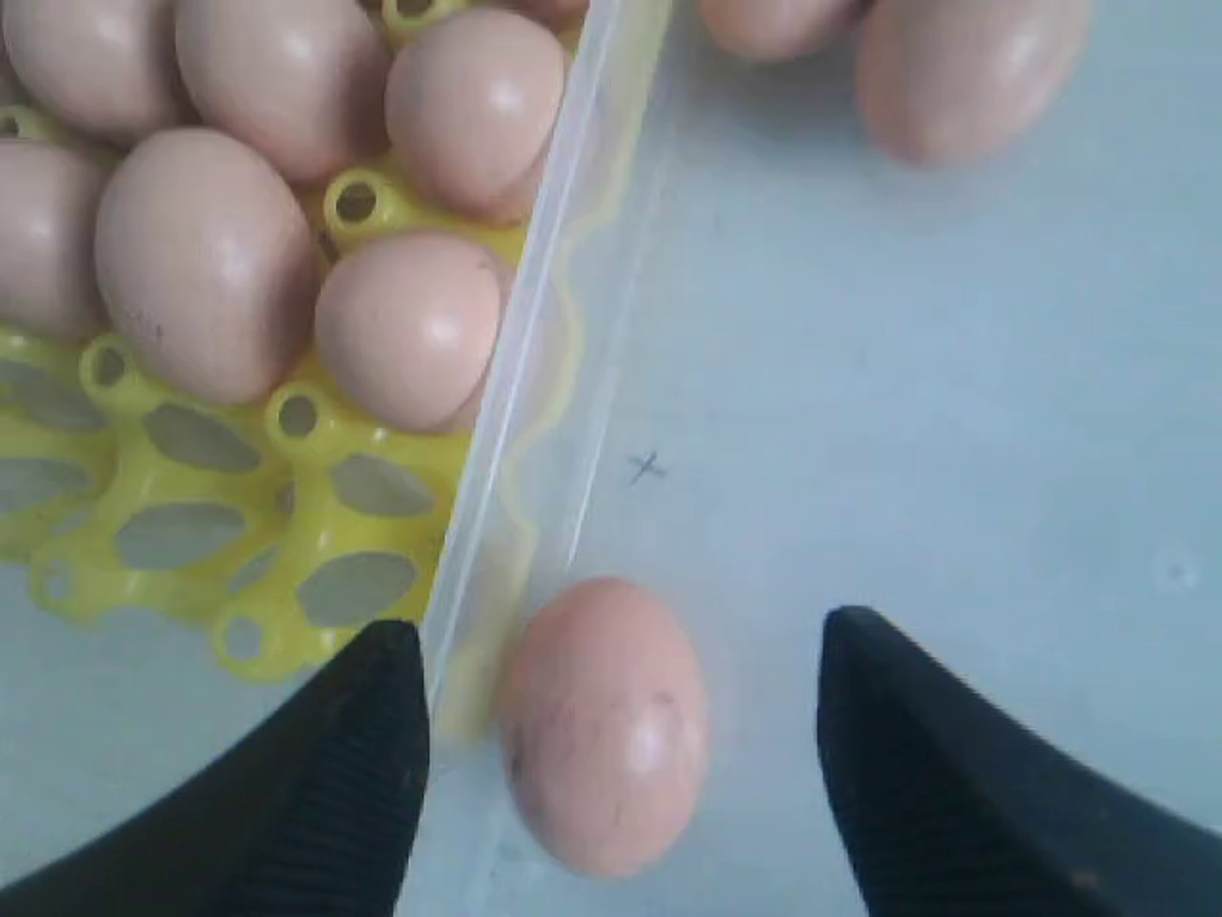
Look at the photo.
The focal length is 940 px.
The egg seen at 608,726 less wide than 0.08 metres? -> yes
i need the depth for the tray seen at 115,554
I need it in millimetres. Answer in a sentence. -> The camera sees the tray seen at 115,554 at a depth of 211 millimetres.
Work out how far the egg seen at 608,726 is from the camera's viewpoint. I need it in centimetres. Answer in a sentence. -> The camera sees the egg seen at 608,726 at a depth of 17.7 centimetres.
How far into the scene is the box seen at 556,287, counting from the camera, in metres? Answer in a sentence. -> Looking through the camera, the box seen at 556,287 is about 0.193 metres away.
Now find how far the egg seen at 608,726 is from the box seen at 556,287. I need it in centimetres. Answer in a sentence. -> Measured point to point, the box seen at 556,287 and the egg seen at 608,726 are 8.7 centimetres apart.
